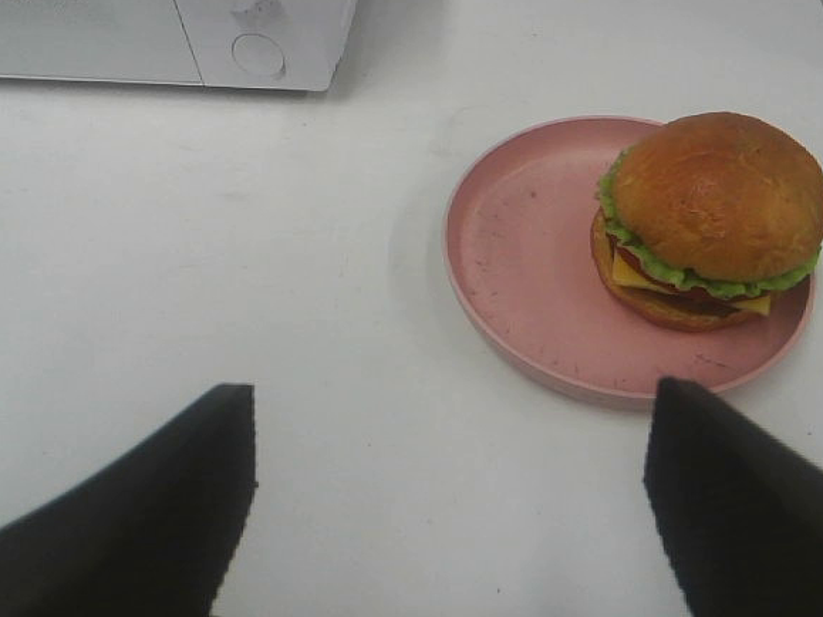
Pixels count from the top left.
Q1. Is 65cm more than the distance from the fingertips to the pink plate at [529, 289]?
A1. Yes.

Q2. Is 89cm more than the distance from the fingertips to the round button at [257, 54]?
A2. Yes.

